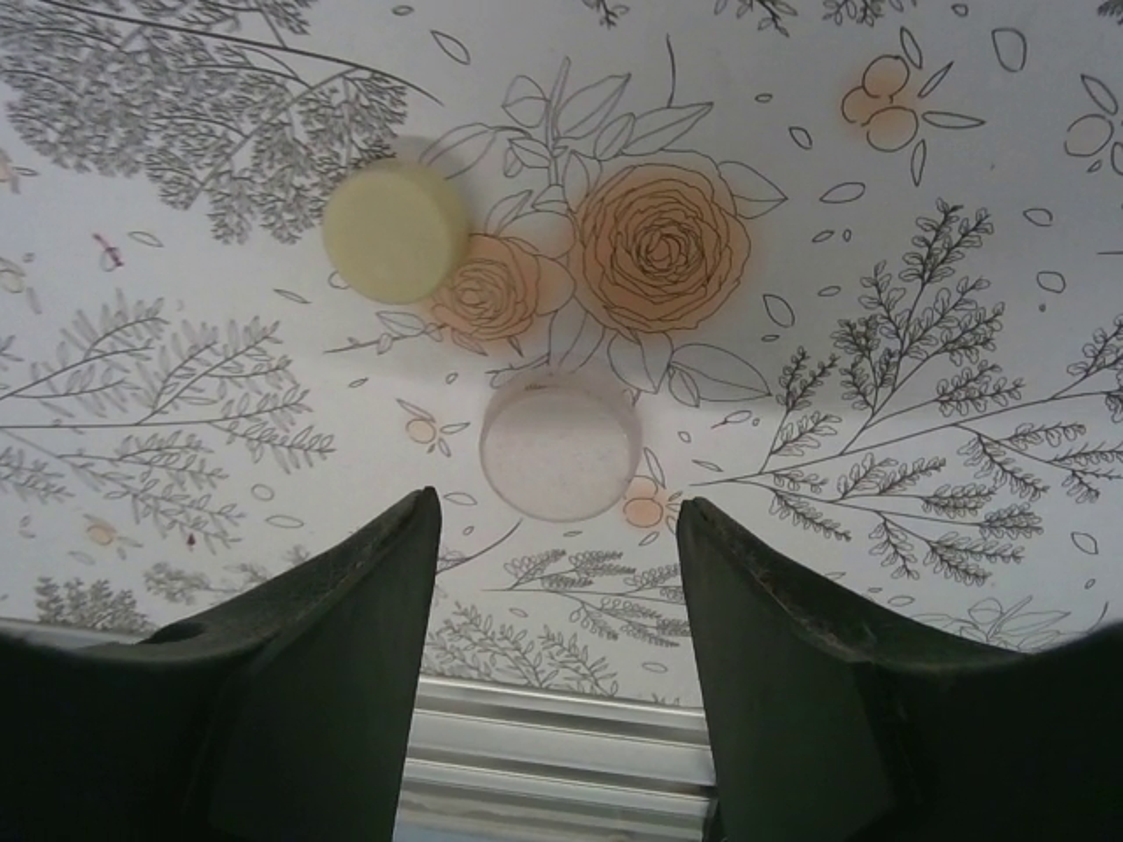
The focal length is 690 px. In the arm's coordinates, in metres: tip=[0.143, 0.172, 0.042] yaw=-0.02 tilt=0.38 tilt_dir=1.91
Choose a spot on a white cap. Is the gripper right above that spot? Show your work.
White cap: at (558, 451)
Going straight down, the gripper lands at: (570, 454)
Gap right in the image ≈ -0.003 m
Gap up in the image ≈ 0.000 m
Image right, in the arm's axes = (cos(yaw), sin(yaw)) = (cos(-0.02), sin(-0.02)) = (1.000, -0.020)
Image up, in the arm's axes = (-sin(yaw), cos(yaw)) = (0.020, 1.000)
Move = gap right · image right + gap up · image up = -0.003 · (1.000, -0.020) + 0.000 · (0.020, 1.000) = (-0.003, 0.000) m
Goal = tip + move = (0.143, 0.172) + (-0.003, 0.000) = (0.140, 0.172) m
Distance to move = √((-0.003)² + 0.000²) = 0.003 m
Lined up (within 0.02 m)? 0.003 < 0.02, so yes
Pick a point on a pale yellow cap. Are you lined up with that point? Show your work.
Pale yellow cap: at (395, 230)
Going straight down, the gripper lands at: (570, 454)
Gap right in the image ≈ -0.038 m
Gap up in the image ≈ 0.053 m
Image right, in the arm's axes = (cos(yaw), sin(yaw)) = (cos(-0.02), sin(-0.02)) = (1.000, -0.020)
Image up, in the arm's axes = (-sin(yaw), cos(yaw)) = (0.020, 1.000)
Move = gap right · image right + gap up · image up = -0.038 · (1.000, -0.020) + 0.053 · (0.020, 1.000) = (-0.037, 0.054) m
Goal = tip + move = (0.143, 0.172) + (-0.037, 0.054) = (0.106, 0.226) m
Distance to move = √((-0.037)² + 0.054²) = 0.065 m
Lined up (within 0.02 m)? 0.065 ≥ 0.02, so no
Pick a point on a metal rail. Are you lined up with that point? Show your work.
Metal rail: at (562, 755)
Going straight down, the gripper lands at: (570, 454)
Gap right in the image ≈ -0.003 m
Gap up in the image ≈ -0.137 m
Image right, in the arm's axes = (cos(yaw), sin(yaw)) = (cos(-0.02), sin(-0.02)) = (1.000, -0.020)
Image up, in the arm's axes = (-sin(yaw), cos(yaw)) = (0.020, 1.000)
Move = gap right · image right + gap up · image up = -0.003 · (1.000, -0.020) + (-0.137) · (0.020, 1.000) = (-0.006, -0.137) m
Goal = tip + move = (0.143, 0.172) + (-0.006, -0.137) = (0.137, 0.035) m
Distance to move = √((-0.006)² + (-0.137)²) = 0.137 m
Lined up (within 0.02 m)? 0.137 ≥ 0.02, so no
